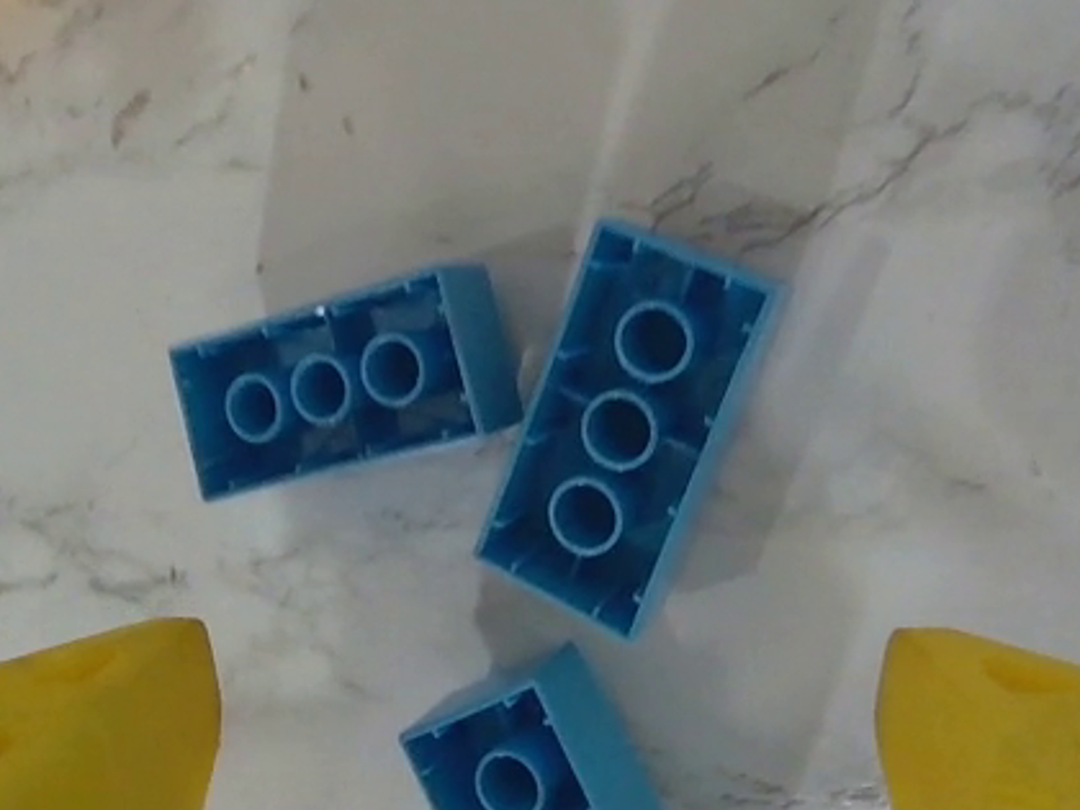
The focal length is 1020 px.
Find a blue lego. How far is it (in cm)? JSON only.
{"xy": [636, 405], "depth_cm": 16.9}
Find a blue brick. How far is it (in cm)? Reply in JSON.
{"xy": [384, 369], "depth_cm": 18.7}
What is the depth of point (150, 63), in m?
0.230
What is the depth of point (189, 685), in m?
0.088
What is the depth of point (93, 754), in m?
0.070
